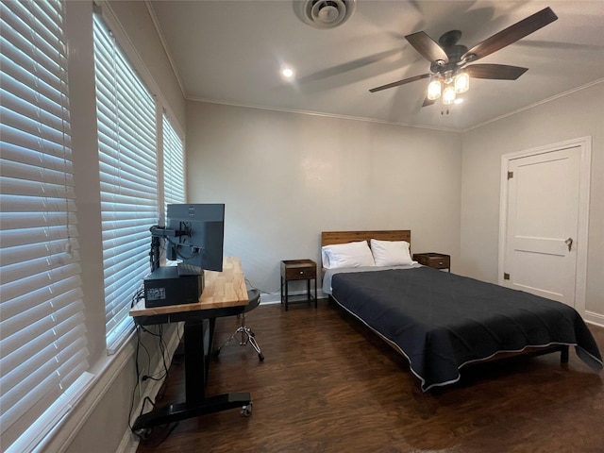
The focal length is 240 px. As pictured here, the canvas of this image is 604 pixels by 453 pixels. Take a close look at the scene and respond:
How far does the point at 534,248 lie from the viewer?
135 inches

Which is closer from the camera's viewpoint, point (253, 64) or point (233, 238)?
point (253, 64)

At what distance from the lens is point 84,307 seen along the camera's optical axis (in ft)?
3.21

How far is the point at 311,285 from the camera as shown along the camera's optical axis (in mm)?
3805

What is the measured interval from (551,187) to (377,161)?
2.27 m

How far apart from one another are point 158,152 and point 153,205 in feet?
1.51

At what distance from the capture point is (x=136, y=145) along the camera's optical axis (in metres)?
1.61

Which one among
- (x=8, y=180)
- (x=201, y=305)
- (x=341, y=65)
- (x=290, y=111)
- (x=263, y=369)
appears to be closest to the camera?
(x=8, y=180)

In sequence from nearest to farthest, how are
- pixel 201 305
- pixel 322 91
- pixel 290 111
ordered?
pixel 201 305
pixel 322 91
pixel 290 111

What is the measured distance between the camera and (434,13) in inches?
73.2

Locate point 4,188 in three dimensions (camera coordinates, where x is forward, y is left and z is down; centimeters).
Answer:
(65, 79, -10)

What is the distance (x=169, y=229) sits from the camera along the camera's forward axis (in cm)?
153

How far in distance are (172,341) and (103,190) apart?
162 cm

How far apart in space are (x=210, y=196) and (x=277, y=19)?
85.4 inches

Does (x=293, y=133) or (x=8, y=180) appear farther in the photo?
(x=293, y=133)

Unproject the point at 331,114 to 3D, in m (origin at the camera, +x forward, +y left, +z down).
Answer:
(3.72, -0.45, -1.70)

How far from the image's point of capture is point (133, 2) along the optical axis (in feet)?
5.02

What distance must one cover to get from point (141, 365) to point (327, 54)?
289 centimetres

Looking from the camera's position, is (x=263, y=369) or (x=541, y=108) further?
(x=541, y=108)

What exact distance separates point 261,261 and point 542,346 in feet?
9.80

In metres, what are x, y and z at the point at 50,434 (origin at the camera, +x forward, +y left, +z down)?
(0.73, 0.75, 0.62)

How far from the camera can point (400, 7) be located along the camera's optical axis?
1793 millimetres

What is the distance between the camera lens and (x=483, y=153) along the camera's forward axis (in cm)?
408
